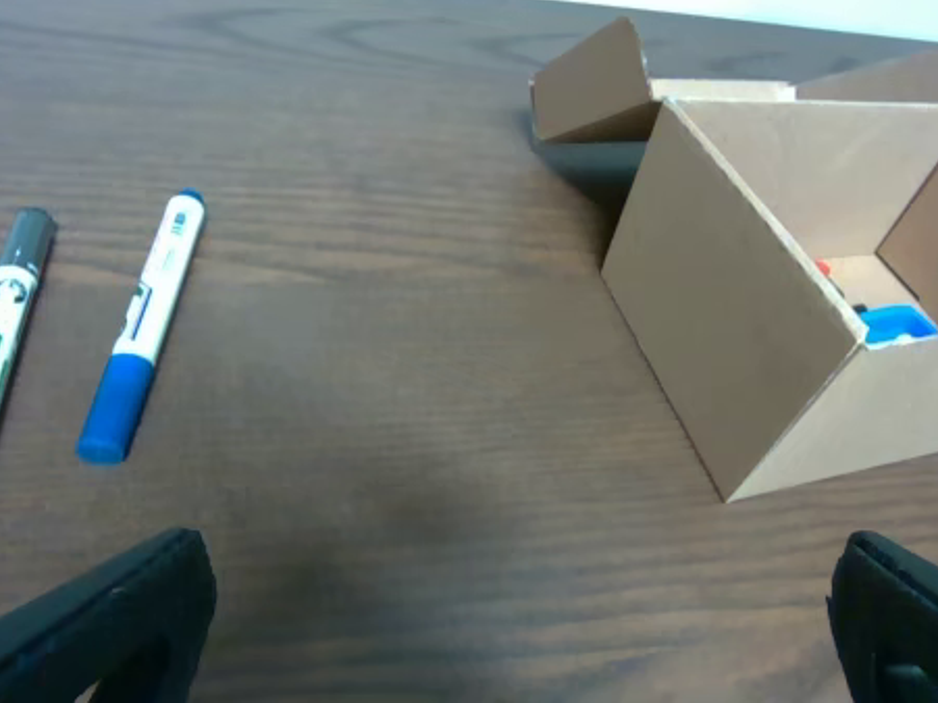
How far is the box @ [897, 190] laterally from where the fingertips are (cm)? A rough figure will do.
=> Right: 21 cm.
left or right of the gripper, the white marker @ [129, 369]?
=> Left.
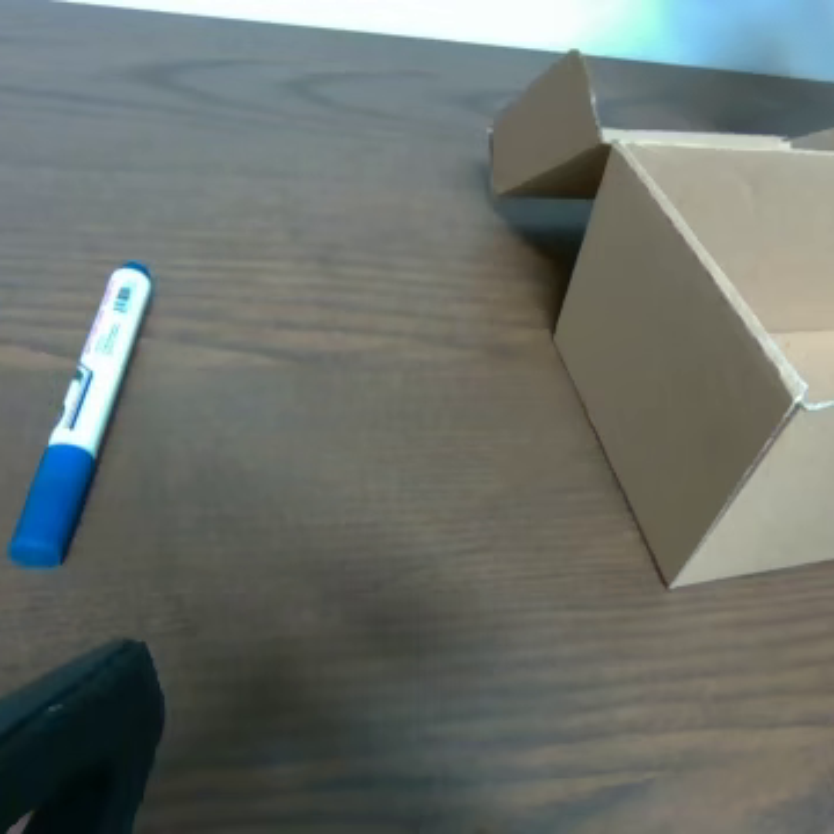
How far is the white marker @ [68, 462] laterally from where the fingertips are (cm)? A rough figure will do.
=> Left: 14 cm.
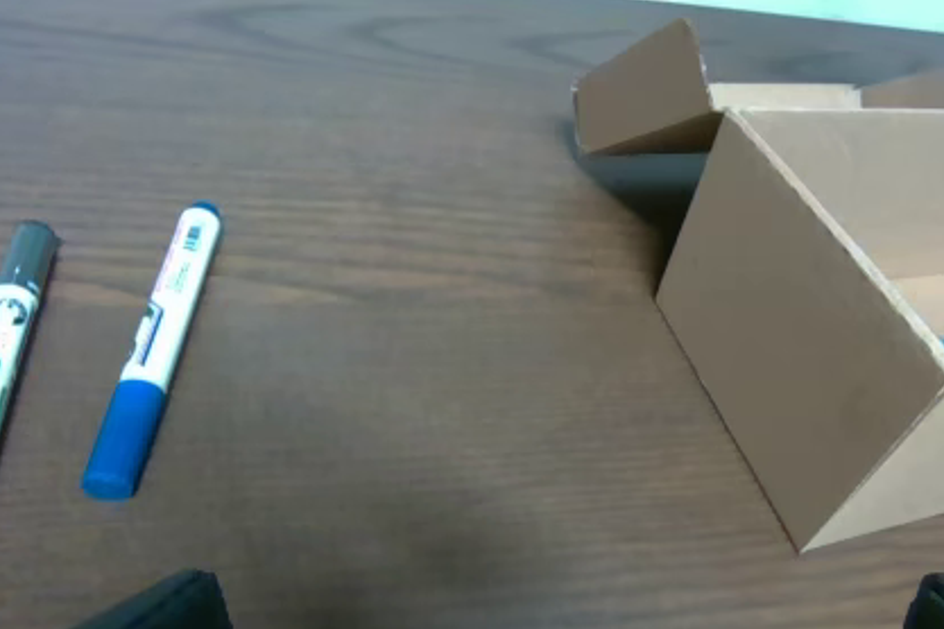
How far is the white marker @ [139, 397] laterally from where the fingertips are (cm)? A rough figure will do.
=> Left: 14 cm.
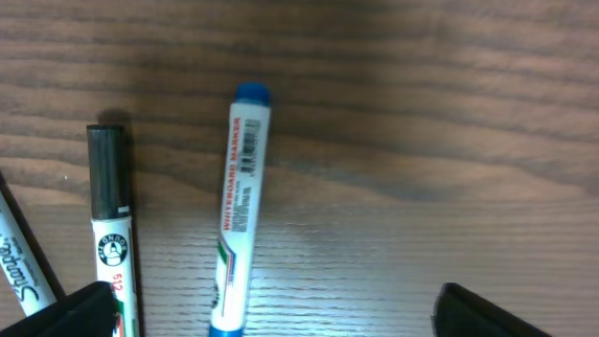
How far is the white marker @ [30, 286] laterally from where the fingertips are (cm)? A rough figure will do.
=> Left: 10 cm.
